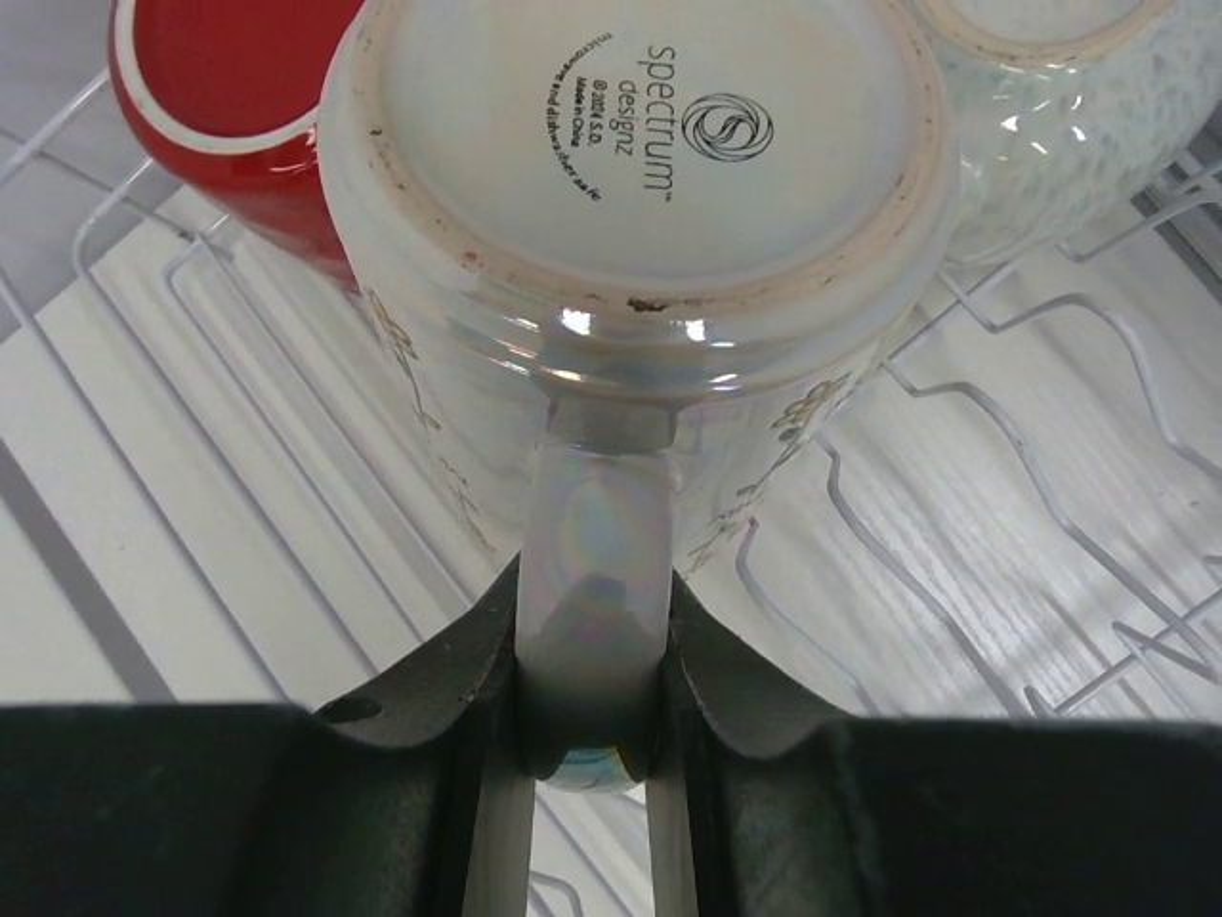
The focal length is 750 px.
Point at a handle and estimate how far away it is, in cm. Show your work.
Pixel: (596, 549)
Edges: (583, 787), (604, 415)
Span in the image = √((604 − 583)² + (787 − 415)²) = 373 px
True span ≈ 5.0 cm
Depth = focal length × true span ÷ span in the image = 750 × 5.0 ÷ 373 = 10.1 cm
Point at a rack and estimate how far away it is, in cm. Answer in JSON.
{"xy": [1173, 640], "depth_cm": 23.2}
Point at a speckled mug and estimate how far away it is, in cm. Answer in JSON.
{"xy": [1079, 96], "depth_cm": 14.2}
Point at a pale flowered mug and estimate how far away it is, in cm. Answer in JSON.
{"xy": [642, 228], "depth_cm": 8.8}
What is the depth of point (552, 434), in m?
0.098
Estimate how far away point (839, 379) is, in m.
0.099
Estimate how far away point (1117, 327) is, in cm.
23.7
